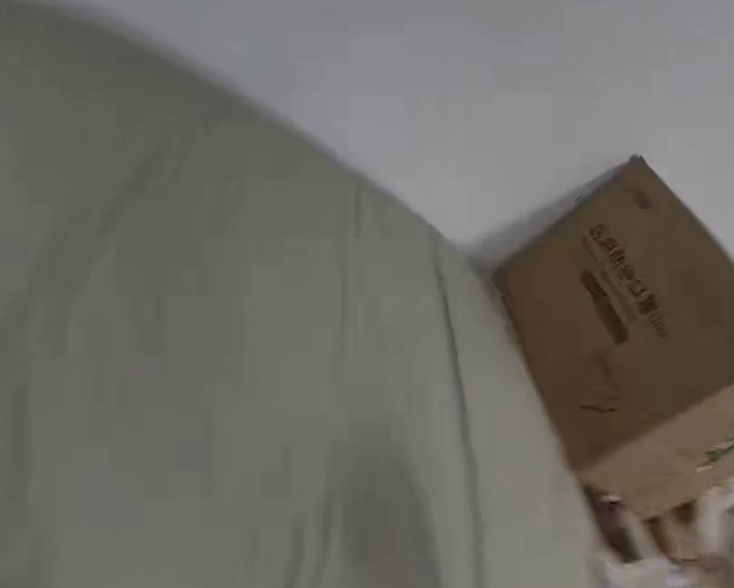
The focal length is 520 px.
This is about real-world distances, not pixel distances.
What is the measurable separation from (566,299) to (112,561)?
3.553 ft

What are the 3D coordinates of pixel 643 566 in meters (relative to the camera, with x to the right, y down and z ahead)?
(0.527, 0.477, 0.778)

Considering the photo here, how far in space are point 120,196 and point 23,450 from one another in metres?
0.27

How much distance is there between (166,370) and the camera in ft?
1.15

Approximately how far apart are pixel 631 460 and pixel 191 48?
1.13 meters

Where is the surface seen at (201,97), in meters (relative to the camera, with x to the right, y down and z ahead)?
(-0.235, -0.297, 0.712)

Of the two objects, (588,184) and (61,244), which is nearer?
(61,244)

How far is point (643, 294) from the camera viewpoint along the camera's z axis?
3.245 ft

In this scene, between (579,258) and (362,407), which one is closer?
(362,407)

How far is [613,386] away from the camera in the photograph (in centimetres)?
93.8

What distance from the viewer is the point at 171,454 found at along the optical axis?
12.06 inches

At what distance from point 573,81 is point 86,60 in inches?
35.58

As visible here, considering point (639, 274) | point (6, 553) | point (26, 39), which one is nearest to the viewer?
point (6, 553)

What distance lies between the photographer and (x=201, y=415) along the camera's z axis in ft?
1.14

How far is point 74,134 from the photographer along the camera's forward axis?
45.1 cm

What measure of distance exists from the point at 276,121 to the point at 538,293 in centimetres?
70.9

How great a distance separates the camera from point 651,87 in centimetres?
102.1

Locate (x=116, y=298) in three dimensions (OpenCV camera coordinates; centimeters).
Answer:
(-18.5, -0.3, 35.9)

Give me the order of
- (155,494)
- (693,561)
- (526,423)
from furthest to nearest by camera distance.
1. (693,561)
2. (526,423)
3. (155,494)

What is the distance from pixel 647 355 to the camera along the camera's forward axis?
0.92 meters

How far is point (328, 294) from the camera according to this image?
1.932ft

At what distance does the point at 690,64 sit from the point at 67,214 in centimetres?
122.8

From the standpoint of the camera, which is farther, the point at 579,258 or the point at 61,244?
the point at 579,258
